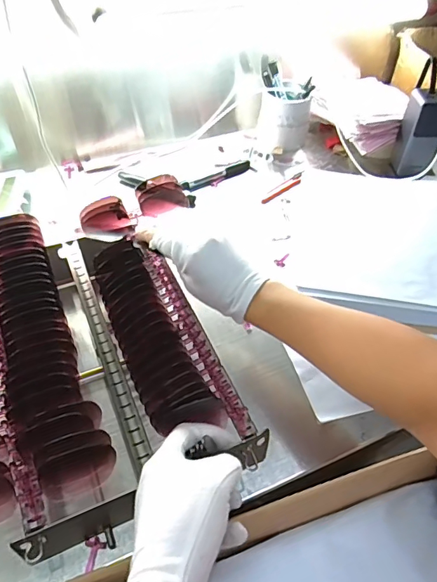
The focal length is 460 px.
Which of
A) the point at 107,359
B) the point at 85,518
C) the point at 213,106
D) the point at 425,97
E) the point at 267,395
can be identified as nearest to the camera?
the point at 85,518

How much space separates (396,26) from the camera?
888 millimetres

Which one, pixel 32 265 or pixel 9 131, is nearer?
pixel 32 265

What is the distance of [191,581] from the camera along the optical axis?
10.32 inches

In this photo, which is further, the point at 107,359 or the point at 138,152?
the point at 138,152

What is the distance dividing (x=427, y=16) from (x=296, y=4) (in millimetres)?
243

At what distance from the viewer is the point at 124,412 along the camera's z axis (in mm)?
395

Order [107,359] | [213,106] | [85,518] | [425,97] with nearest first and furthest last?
[85,518] < [107,359] < [425,97] < [213,106]

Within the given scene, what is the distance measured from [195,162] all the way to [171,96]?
0.19 meters

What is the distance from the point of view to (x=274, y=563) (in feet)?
1.22

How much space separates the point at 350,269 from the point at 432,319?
0.11 metres

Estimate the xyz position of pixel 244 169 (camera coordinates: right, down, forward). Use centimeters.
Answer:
(4.4, -20.6, 77.9)

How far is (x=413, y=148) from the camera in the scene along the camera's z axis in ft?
2.43

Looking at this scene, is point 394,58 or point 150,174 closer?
point 150,174

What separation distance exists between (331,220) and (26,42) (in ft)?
2.32

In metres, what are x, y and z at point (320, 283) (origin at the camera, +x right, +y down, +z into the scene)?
(0.125, -0.009, 0.565)

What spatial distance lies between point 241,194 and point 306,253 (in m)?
0.18

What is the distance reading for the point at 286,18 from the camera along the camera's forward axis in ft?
2.67

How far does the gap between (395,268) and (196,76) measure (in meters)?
0.55

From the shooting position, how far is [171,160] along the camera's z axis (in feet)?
2.54

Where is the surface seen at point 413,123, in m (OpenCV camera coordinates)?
(0.305, -0.263, 0.719)

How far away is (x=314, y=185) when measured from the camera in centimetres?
72.7

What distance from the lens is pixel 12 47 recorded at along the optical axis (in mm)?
904
